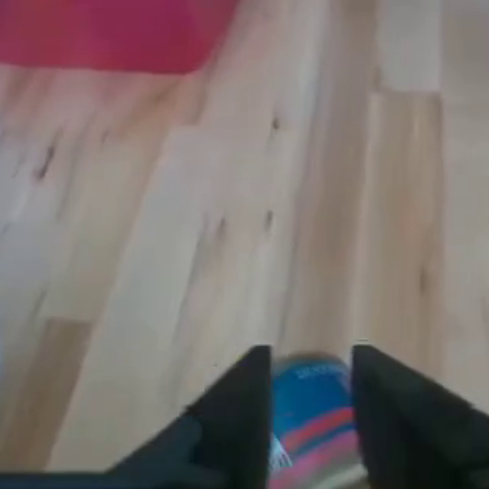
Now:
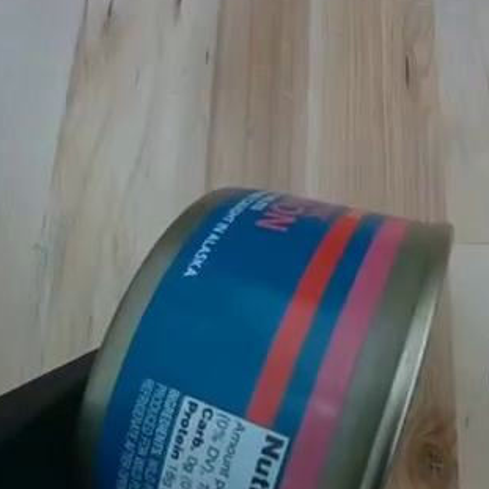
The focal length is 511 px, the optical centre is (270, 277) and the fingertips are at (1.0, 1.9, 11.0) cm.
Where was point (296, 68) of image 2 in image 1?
[345, 272]
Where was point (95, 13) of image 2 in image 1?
[212, 223]
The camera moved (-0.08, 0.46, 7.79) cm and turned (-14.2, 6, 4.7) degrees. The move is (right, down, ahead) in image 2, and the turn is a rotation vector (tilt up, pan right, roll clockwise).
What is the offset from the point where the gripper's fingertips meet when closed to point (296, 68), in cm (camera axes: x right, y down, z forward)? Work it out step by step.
Match in image 1: (345, 272)
Lens distortion: small
Without the rotation = (345, 272) rotated by (14.2, -6, -4.7) degrees = (286, 139)
Disparity in y = 139 − 68 = 71 px
Pixels from centre = 139 − 277 = -138 px
Depth = (focal length × move down − pixels from centre × move ahead) / disparity = (511 × 0.46 − (-138) × 7.79) / 71 = (235.06 − (-1075.02)) / 71 = 1310.08 / 71 = 18.5 cm
Right of the camera = (x − centre x) × depth / focal length = (296 − 270) × 18.5 / 511 = 0.9 cm
Down from the camera = (y − centre y) × depth / focal length = (68 − 277) × 18.5 / 511 = -7.6 cm
Offset = (right, down, depth) − fingertips = (0.9, -7.6, 18.5) − (1.0, 1.9, 11.0) = (-0.1, -9.5, 7.5) cm
Is that point where the fingertips would close? no
